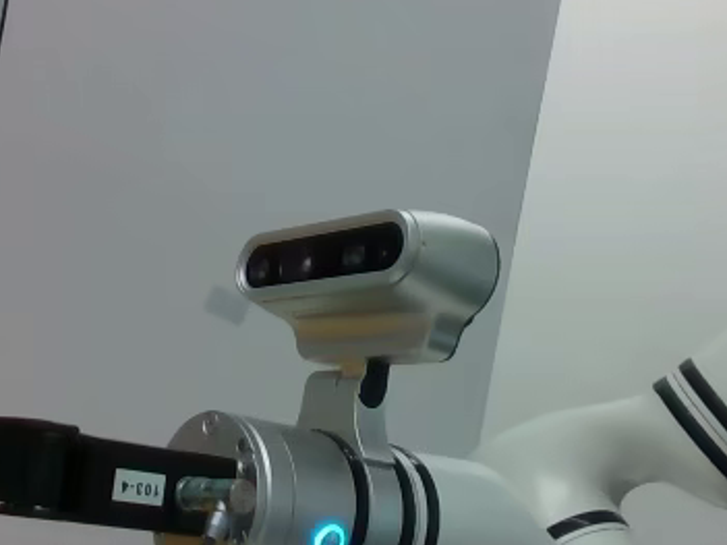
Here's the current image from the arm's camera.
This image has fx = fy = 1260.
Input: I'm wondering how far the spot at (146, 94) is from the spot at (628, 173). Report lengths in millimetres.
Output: Approximately 1912 mm
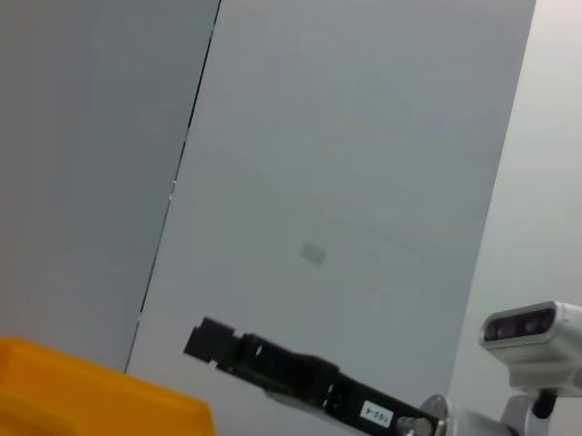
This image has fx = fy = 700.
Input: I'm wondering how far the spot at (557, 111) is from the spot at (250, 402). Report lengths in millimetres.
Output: Approximately 2112 mm
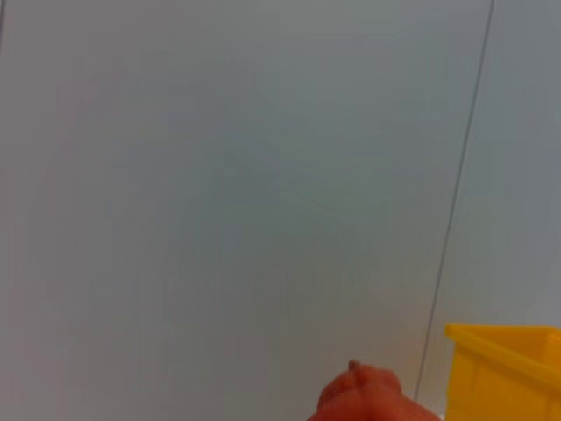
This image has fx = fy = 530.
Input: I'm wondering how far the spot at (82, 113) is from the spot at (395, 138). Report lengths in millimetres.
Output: Approximately 263 mm
